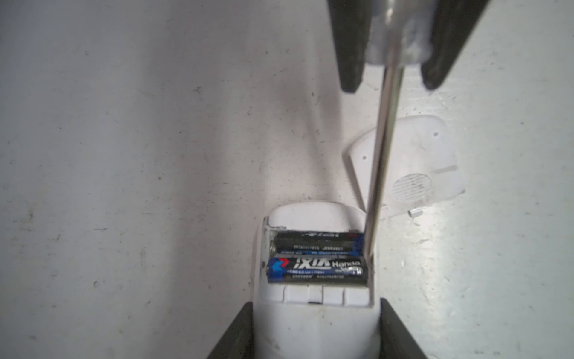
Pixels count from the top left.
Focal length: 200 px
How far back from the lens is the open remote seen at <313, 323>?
0.080 metres.
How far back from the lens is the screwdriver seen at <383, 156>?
0.066 metres.
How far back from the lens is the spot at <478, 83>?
0.108 metres.
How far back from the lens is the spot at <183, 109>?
0.125 metres.
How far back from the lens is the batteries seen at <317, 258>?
0.090 metres.
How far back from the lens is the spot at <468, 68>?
0.110 metres.
